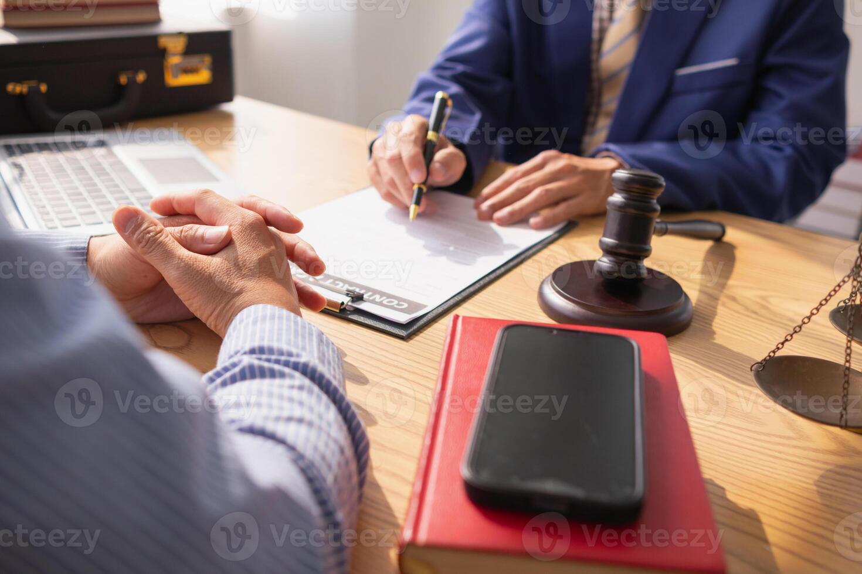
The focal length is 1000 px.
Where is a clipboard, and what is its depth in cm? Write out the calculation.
Pixel: (452, 302)
Endpoints: (328, 314), (576, 226)
Size in pixels = √((576 - 328)² + (314 - 226)²) = 263 px
Real size ≈ 21.1 cm
Distance = focal length · real size / size in pixels = 1000 · 21.1 / 263 = 80.2 cm
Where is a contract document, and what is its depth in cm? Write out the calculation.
Pixel: (408, 252)
Endpoints: (294, 270), (560, 226)
Size in pixels = √((560 - 294)² + (270 - 226)²) = 270 px
Real size ≈ 24.7 cm
Distance = focal length · real size / size in pixels = 1000 · 24.7 / 270 = 91.5 cm
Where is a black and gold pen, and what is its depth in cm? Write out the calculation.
Pixel: (431, 146)
Endpoints: (412, 219), (445, 92)
Size in pixels = √((445 - 412)² + (219 - 92)²) = 131 px
Real size ≈ 13.6 cm
Distance = focal length · real size / size in pixels = 1000 · 13.6 / 131 = 103.8 cm
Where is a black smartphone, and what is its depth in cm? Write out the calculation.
Pixel: (559, 426)
Endpoints: (556, 511), (563, 330)
Size in pixels = √((563 - 556)² + (511 - 330)²) = 181 px
Real size ≈ 10.9 cm
Distance = focal length · real size / size in pixels = 1000 · 10.9 / 181 = 60.2 cm
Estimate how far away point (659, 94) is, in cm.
122.2
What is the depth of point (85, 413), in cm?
52.7
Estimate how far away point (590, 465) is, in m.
0.58
